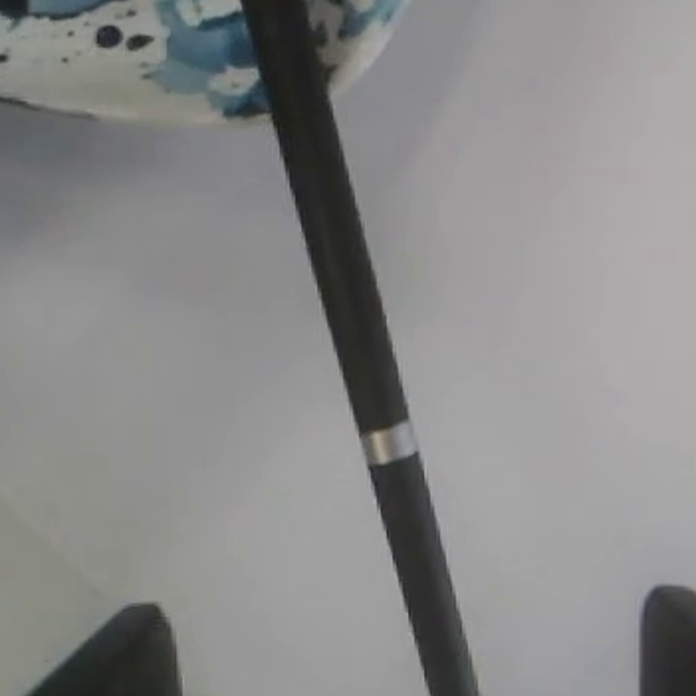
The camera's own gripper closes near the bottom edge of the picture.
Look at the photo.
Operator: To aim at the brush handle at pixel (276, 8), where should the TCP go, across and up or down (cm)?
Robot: 2.0 cm left, 7.9 cm up
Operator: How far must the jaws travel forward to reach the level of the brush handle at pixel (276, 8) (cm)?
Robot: Roughly 8.0 cm
